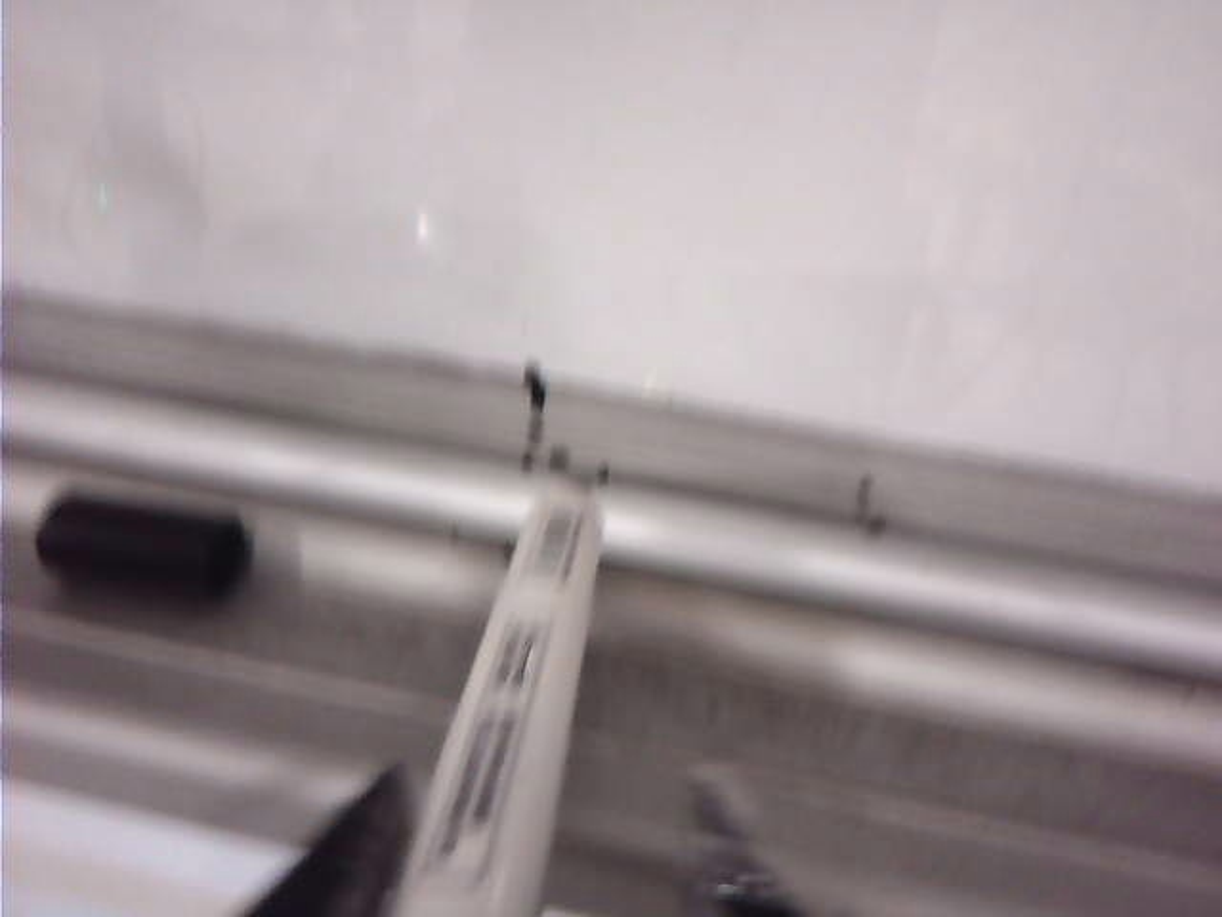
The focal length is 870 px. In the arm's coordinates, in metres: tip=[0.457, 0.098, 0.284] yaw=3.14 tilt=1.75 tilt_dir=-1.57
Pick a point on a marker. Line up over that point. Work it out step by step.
Marker: at (518, 709)
Spot straight below the gripper: (540, 793)
Gap right in the image ≈ -0.005 m
Gap up in the image ≈ 0.013 m
Image right, in the arm's axes = (cos(yaw), sin(yaw)) = (cos(3.14), sin(3.14)) = (-1.000, 0.002)
Image up, in the arm's axes = (-sin(yaw), cos(yaw)) = (-0.002, -1.000)
Move = gap right × image right + gap up × image up = -0.005 × (-1.000, 0.002) + 0.013 × (-0.002, -1.000) = (0.005, -0.013) m
New position = tip + move = (0.457, 0.098) + (0.005, -0.013) = (0.462, 0.085) m
Distance to move = √(0.005² + (-0.013)²) = 0.014 m
Lined up already (within 0.02 m)? 0.014 < 0.02, so yes
